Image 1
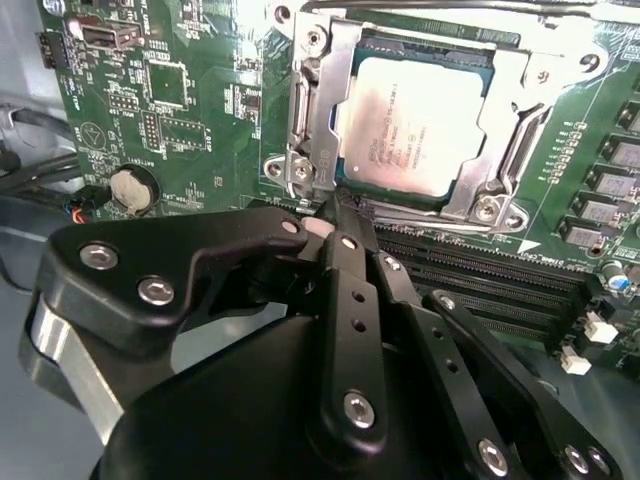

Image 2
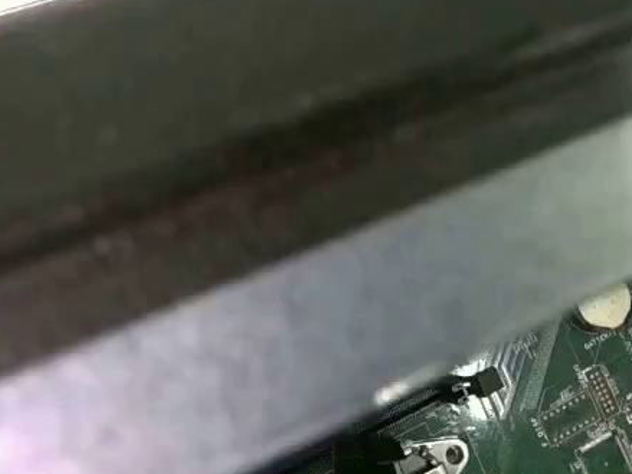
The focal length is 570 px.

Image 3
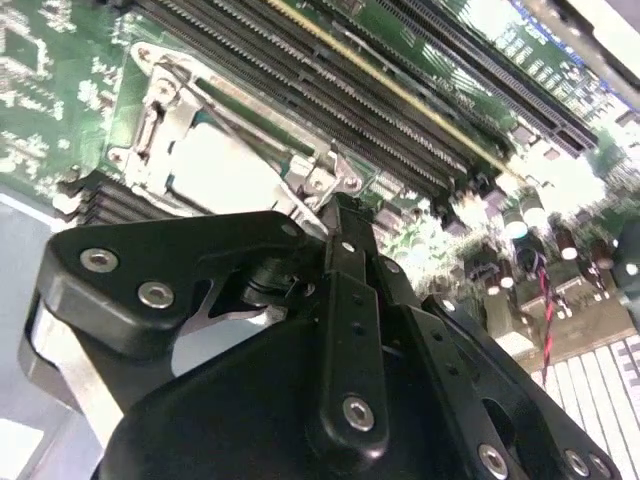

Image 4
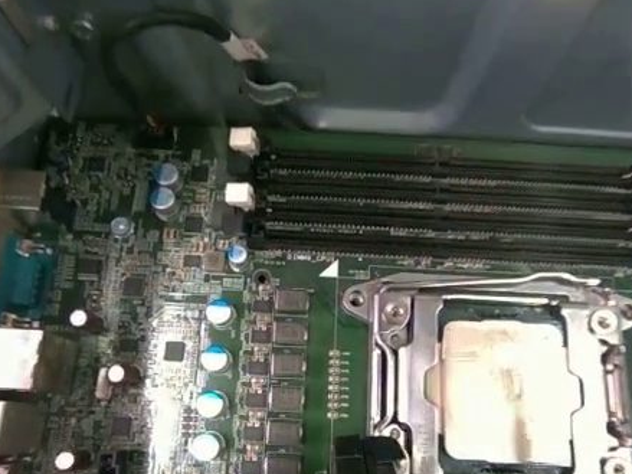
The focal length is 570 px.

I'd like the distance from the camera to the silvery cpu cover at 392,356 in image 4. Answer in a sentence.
It's 18.3 centimeters away.
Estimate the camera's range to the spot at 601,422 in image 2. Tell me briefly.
About 18.1 centimeters.
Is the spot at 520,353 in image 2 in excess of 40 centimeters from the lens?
no
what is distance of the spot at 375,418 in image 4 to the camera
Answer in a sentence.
The depth is 17.8 centimeters.
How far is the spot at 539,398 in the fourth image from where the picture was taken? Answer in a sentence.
It's about 17.7 centimeters away.
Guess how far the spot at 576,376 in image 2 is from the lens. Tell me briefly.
18.2 centimeters.
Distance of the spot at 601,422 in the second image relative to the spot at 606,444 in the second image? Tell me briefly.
Around 0.7 centimeters, point to point.
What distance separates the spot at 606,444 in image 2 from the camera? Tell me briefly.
Around 18.0 centimeters.
